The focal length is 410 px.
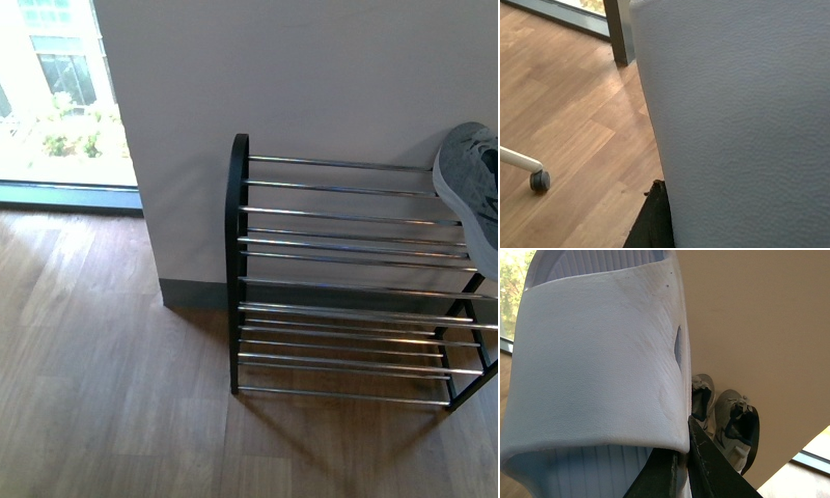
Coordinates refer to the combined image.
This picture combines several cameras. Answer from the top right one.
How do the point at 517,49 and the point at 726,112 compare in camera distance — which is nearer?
the point at 726,112

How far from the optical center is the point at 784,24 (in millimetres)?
68

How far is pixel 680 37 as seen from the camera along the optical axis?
0.079 metres

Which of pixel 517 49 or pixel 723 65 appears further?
pixel 517 49

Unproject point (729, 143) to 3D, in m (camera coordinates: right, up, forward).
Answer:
(0.011, -0.003, 0.069)

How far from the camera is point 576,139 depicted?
1077 millimetres

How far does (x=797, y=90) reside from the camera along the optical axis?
0.212 ft

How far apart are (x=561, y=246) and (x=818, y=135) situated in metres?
0.874

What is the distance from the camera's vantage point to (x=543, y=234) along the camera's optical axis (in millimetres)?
884

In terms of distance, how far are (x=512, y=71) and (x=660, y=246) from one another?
1.355m

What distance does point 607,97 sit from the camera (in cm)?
119.5

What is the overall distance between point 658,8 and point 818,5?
0.032 metres

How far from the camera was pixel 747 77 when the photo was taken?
0.225 feet

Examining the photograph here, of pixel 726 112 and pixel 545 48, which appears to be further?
pixel 545 48

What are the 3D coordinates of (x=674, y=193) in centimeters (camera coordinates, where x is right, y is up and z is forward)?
(0.2, -1.3, 7.8)

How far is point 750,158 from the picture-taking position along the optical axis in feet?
0.222

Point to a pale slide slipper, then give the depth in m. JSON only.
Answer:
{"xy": [804, 112], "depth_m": 0.064}

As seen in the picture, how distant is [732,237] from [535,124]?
112.4 centimetres
